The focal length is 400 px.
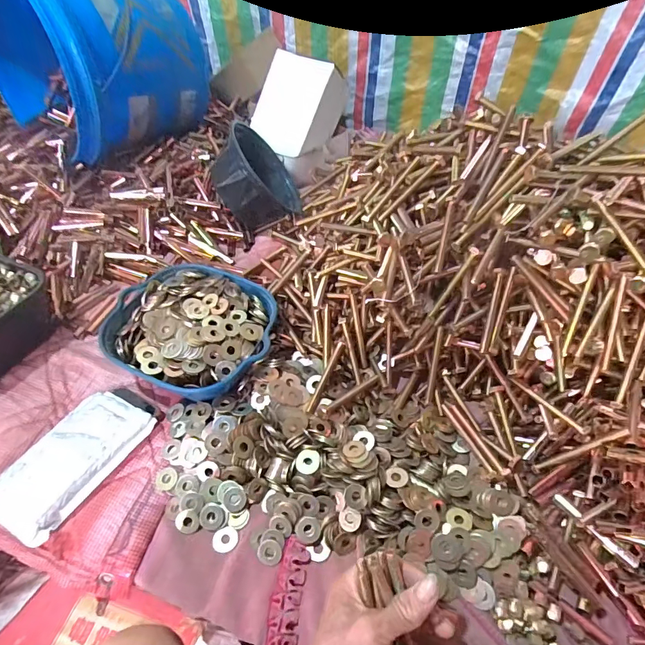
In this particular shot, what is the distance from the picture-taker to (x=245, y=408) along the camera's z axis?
18.17 inches

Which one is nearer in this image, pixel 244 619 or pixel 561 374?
pixel 244 619

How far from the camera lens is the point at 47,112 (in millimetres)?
806

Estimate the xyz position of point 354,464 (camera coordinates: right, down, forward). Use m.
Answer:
(0.034, 0.154, 0.415)

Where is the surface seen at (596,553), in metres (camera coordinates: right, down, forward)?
(0.267, 0.226, 0.364)

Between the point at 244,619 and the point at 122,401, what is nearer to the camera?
the point at 244,619

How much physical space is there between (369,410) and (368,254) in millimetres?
199

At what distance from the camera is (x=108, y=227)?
670 mm

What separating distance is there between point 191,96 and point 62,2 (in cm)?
21.9

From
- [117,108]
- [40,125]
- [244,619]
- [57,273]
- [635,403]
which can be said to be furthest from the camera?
[40,125]

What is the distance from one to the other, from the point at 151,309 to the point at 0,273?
8.42 inches

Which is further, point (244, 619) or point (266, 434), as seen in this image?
point (266, 434)

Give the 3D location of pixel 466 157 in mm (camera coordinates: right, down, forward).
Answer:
(178, -198, 520)

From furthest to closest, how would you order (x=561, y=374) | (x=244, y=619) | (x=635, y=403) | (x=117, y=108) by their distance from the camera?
(x=117, y=108), (x=561, y=374), (x=635, y=403), (x=244, y=619)

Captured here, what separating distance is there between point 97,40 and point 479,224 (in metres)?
0.621

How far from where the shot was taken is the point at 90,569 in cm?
37.2

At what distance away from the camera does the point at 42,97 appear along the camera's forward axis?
2.650 feet

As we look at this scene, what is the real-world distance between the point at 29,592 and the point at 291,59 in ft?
3.638

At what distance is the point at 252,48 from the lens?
0.935 metres

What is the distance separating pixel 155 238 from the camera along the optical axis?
679 mm

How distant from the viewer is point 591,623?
0.343 m

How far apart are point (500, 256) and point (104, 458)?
507 millimetres

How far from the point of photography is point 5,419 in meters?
0.462
